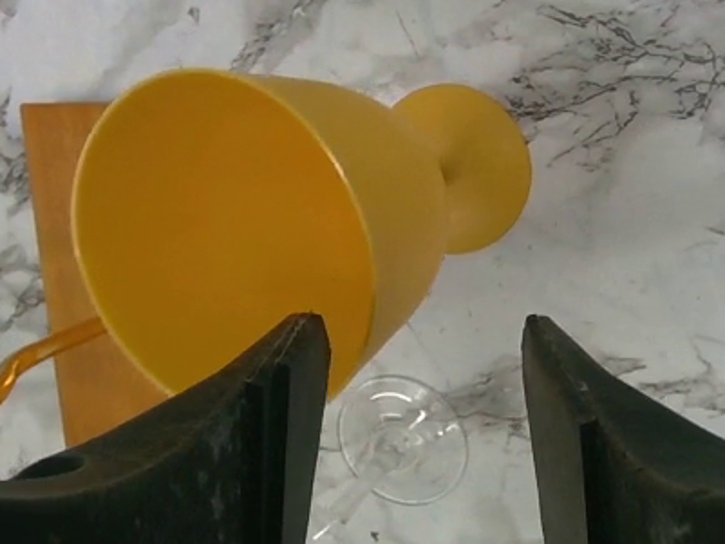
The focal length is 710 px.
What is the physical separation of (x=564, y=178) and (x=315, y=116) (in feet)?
0.544

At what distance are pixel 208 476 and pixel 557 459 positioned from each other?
0.155ft

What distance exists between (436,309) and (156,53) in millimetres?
190

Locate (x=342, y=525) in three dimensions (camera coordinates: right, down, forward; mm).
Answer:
(-10, 134, 384)

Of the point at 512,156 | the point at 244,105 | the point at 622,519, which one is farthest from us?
the point at 512,156

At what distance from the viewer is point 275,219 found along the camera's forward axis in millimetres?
216

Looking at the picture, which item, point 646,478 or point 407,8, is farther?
point 407,8

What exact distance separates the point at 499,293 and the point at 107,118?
0.192 meters

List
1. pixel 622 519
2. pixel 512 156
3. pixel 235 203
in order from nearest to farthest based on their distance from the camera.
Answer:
1. pixel 622 519
2. pixel 235 203
3. pixel 512 156

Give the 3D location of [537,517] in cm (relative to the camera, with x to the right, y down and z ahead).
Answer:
(8.3, 11.6, 33.3)

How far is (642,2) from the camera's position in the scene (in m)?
0.258

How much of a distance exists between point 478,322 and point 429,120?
0.308ft

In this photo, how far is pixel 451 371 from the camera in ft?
1.095

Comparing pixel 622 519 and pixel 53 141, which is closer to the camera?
pixel 622 519

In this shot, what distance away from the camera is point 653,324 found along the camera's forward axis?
0.287m

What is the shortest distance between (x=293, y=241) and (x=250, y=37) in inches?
6.29

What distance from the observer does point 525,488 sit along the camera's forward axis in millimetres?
332

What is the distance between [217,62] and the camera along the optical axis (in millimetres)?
348

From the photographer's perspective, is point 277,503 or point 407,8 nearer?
point 277,503

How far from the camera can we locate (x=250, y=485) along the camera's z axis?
97 mm

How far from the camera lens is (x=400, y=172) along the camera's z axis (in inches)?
6.93

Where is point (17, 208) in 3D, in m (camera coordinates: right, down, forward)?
(-0.197, -0.037, 0.430)

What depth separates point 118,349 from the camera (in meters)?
0.393
